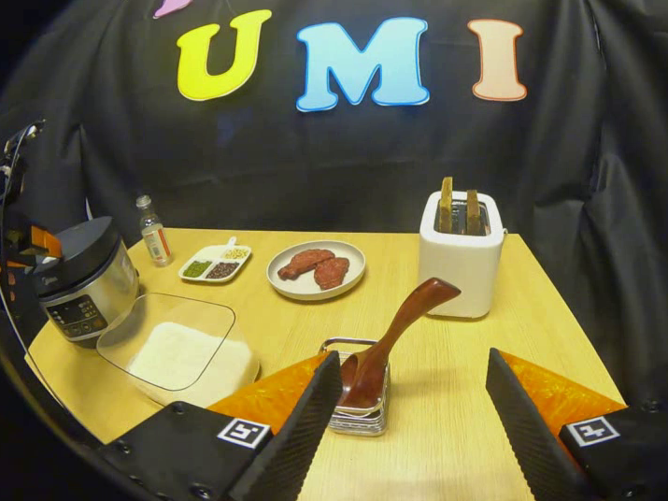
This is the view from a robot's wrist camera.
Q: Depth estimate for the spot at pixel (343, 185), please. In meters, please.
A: 0.819 meters
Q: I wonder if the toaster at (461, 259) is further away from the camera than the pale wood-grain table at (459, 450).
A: yes
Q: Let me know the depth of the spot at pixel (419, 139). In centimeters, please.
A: 73.4 centimeters
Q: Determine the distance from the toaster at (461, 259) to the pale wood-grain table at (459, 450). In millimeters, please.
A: 287 millimeters
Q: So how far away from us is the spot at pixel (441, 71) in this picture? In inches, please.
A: 25.1 inches
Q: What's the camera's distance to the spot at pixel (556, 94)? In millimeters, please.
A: 578 millimeters
